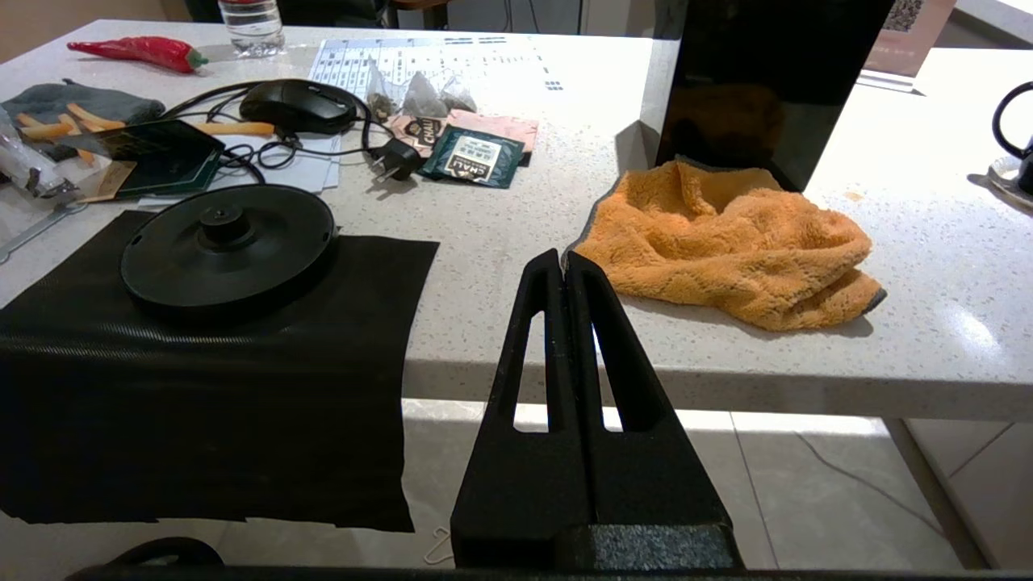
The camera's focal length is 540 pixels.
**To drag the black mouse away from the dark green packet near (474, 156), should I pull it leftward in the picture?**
Yes

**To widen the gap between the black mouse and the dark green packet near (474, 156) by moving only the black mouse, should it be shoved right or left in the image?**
Left

